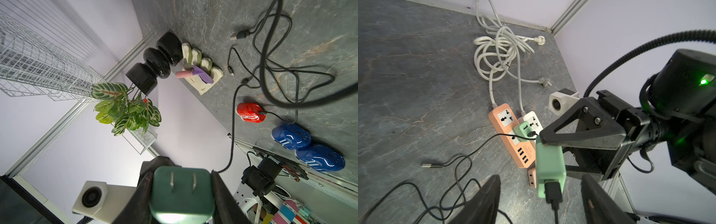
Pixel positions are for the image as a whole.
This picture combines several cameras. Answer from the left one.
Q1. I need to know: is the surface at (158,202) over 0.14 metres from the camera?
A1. Nope.

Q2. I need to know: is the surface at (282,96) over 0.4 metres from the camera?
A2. Nope.

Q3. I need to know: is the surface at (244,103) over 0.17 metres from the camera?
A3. Yep.

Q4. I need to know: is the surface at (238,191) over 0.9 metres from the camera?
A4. Nope.

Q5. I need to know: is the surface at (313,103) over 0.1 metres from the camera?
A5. Yep.

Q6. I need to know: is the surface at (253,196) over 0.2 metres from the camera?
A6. Yep.

